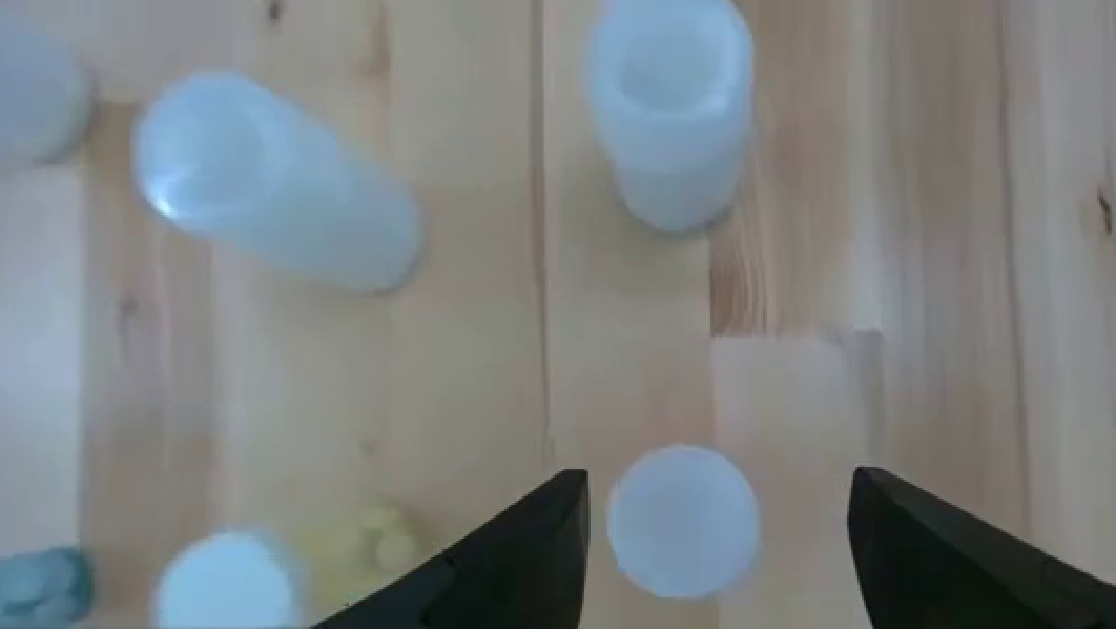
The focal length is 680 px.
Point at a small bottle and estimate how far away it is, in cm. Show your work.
Pixel: (246, 171)
Opposite edges: (246, 248), (315, 123)
Size in pixels = √((315 − 246)² + (248 − 123)²) = 143 px
True size ≈ 2.9 cm
Depth = focal length × true size / size in pixels = 680 × 2.9 / 143 = 13.8 cm
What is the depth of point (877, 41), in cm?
18.1
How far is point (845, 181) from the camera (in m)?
0.180
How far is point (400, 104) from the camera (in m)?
0.189
